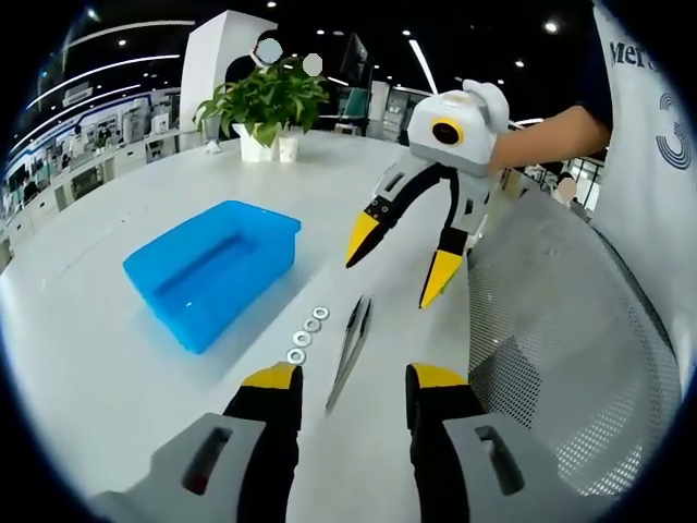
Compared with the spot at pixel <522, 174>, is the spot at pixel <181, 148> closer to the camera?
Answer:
yes
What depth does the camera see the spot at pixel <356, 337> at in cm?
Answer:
19.5
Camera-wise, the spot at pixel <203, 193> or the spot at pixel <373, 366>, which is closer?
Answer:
spot at pixel <373, 366>
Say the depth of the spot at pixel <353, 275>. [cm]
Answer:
26.4
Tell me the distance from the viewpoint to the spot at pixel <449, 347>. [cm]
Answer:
19.7
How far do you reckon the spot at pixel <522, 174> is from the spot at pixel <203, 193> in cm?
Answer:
548.9
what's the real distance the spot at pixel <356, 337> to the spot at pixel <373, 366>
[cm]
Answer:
3.2
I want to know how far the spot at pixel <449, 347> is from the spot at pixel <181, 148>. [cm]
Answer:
378.0
